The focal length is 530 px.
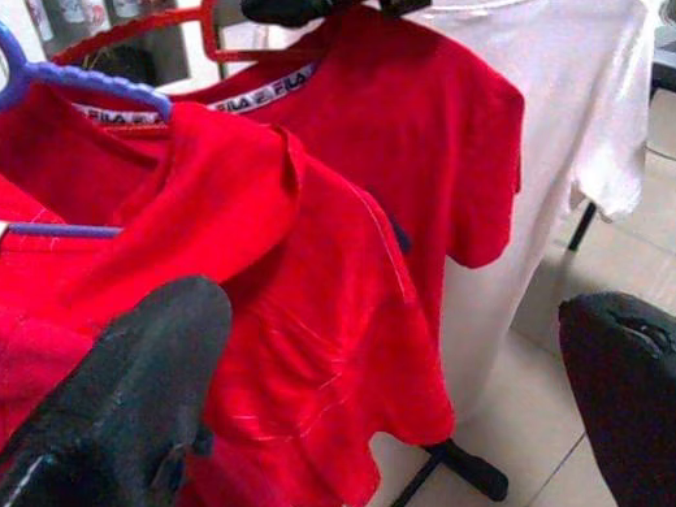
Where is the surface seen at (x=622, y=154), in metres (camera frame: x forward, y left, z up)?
(0.581, -0.316, 0.110)

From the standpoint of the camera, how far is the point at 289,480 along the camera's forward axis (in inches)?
12.65

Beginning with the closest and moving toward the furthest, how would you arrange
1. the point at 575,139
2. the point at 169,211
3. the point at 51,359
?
the point at 51,359 < the point at 169,211 < the point at 575,139

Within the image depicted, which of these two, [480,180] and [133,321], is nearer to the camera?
[133,321]

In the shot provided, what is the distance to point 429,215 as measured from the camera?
387 mm

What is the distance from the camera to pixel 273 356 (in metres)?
0.28

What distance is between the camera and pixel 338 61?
329mm

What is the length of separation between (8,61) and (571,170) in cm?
56.4

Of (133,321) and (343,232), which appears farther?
(343,232)

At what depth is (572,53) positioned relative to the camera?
0.51m

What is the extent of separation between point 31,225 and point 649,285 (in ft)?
4.42

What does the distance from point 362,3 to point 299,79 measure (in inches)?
2.39

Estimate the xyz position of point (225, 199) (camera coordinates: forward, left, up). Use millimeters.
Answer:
(223, 47, 23)

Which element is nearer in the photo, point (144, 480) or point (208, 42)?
point (144, 480)

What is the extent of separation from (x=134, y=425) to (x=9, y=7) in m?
0.90

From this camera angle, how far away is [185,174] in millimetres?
221

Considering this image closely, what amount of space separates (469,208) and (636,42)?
27.4cm

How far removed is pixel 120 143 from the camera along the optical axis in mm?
282

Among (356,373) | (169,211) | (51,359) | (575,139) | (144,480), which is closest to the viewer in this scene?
(144,480)

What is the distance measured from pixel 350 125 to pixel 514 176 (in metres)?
0.13

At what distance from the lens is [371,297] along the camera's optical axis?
28.6cm

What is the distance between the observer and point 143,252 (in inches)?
8.43

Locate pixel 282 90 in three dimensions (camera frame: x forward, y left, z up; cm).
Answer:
(32.8, 3.4, 10.0)
